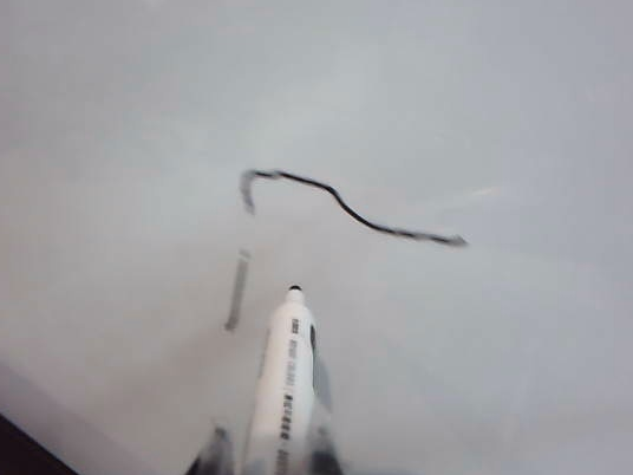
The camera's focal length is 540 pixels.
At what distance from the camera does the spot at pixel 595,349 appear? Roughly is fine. Its depth is about 17 cm.
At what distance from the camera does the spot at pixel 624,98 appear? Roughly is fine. Its depth is about 14 cm.
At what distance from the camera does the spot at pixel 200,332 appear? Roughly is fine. Its depth is about 27 cm.
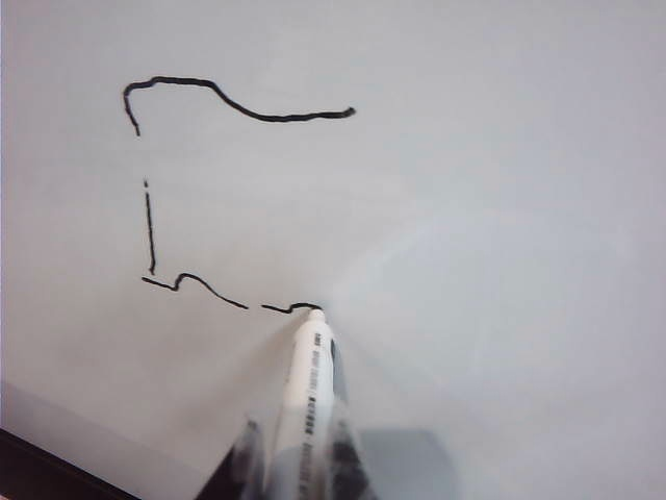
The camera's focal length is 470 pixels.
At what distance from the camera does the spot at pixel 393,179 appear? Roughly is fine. Its depth is about 15 cm.
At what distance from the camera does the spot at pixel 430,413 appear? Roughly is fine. Its depth is about 19 cm.
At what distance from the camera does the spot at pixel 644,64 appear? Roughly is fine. Its depth is about 11 cm.
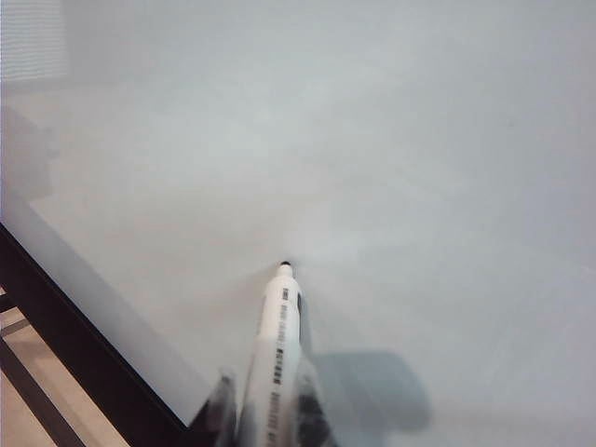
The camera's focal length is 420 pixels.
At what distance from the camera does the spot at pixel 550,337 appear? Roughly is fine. Its depth is about 13 cm.
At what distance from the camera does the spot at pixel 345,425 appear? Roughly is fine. Its depth is about 20 cm.
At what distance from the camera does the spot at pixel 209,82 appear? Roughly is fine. Its depth is about 18 cm.
